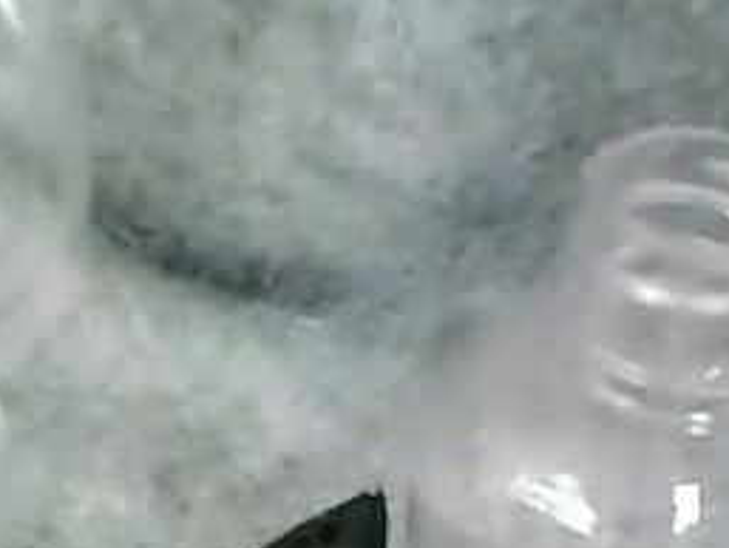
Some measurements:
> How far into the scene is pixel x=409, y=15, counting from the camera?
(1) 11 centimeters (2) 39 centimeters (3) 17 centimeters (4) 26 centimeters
(1)
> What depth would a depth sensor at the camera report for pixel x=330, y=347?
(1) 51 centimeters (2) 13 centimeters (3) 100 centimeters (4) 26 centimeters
(2)
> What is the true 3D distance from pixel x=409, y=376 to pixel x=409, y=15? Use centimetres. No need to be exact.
4 centimeters
